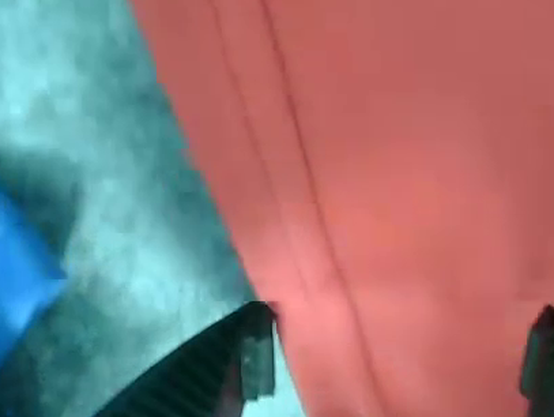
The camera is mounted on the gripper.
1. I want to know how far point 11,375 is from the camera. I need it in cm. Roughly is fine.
approximately 13 cm
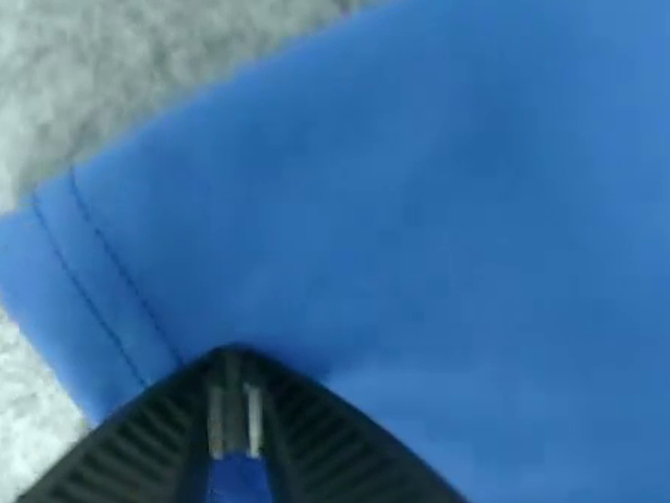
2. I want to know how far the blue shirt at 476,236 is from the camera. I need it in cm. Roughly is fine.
approximately 12 cm
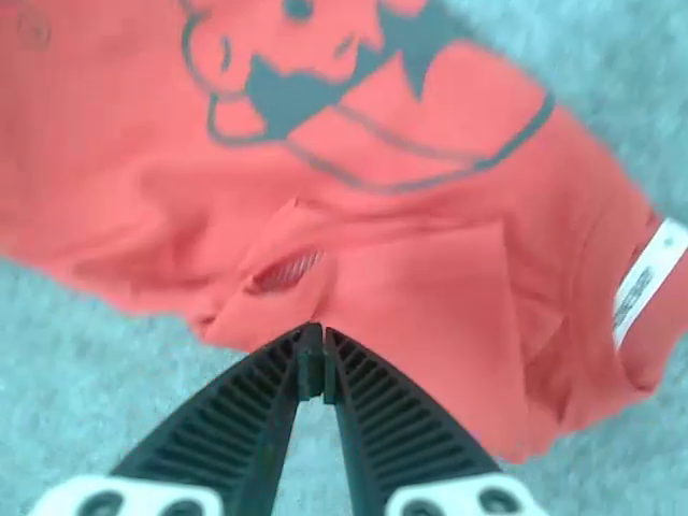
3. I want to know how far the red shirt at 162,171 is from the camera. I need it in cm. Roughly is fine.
approximately 16 cm
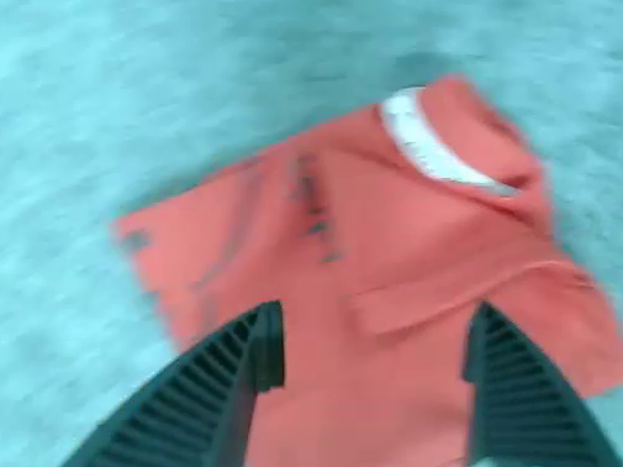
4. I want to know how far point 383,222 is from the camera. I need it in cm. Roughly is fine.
approximately 22 cm
